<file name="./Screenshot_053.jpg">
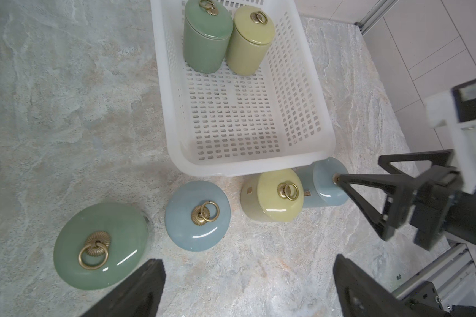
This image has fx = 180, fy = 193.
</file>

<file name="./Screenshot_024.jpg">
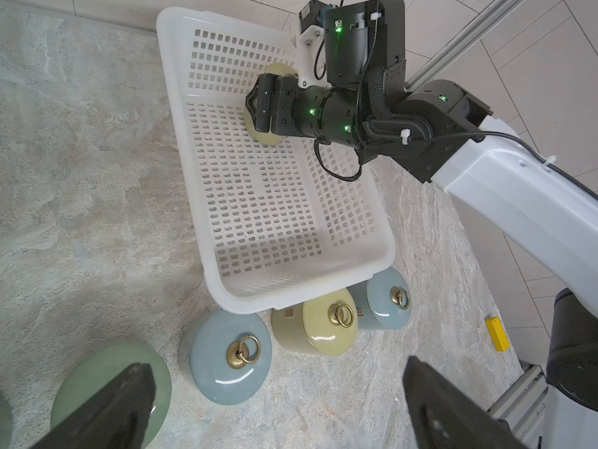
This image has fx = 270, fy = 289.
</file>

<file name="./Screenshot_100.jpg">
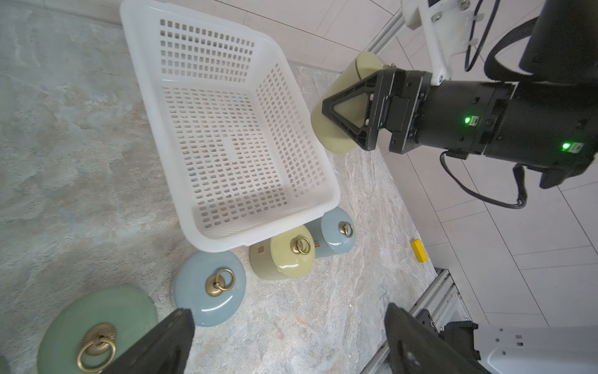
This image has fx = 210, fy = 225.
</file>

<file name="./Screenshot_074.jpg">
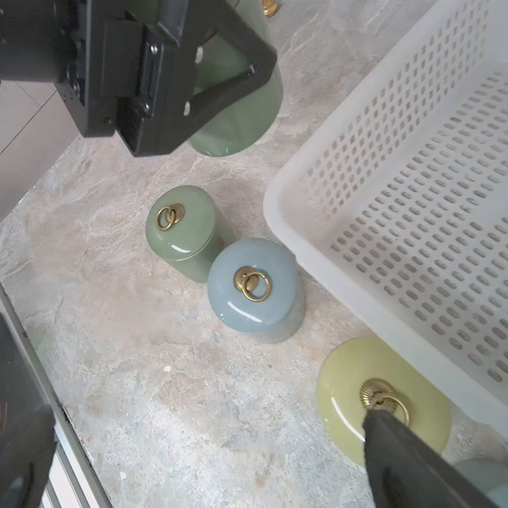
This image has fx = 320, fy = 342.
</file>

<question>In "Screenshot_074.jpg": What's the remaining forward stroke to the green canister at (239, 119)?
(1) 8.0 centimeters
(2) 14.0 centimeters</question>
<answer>2</answer>
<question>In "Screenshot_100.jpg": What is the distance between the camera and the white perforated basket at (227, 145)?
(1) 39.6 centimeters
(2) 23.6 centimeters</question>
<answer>1</answer>
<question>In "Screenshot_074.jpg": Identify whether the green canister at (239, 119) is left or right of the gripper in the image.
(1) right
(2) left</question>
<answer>1</answer>
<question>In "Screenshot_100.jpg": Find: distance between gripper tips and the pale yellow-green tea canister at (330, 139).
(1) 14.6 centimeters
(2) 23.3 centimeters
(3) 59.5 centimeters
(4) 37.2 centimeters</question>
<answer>2</answer>
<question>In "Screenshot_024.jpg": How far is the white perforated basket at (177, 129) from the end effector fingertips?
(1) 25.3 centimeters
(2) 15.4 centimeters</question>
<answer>1</answer>
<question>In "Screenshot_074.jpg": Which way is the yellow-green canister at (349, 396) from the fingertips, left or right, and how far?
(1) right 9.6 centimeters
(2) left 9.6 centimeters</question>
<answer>1</answer>
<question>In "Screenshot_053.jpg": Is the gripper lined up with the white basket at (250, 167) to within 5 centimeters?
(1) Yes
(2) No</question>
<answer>1</answer>
